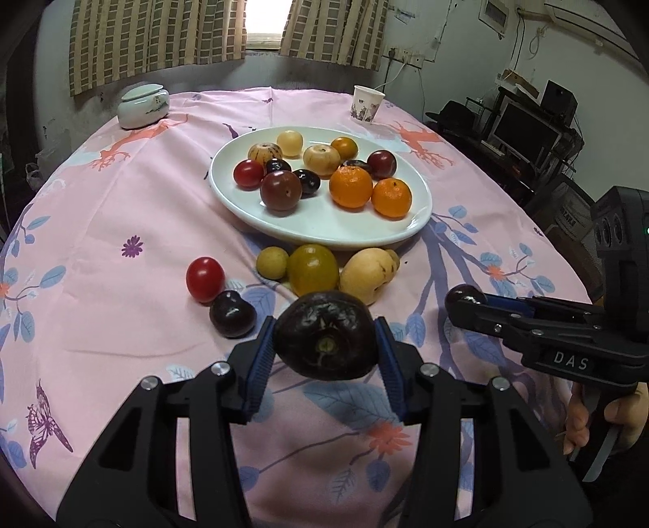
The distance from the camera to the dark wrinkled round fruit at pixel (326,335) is 100mm.
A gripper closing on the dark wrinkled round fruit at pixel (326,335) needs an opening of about 45mm.
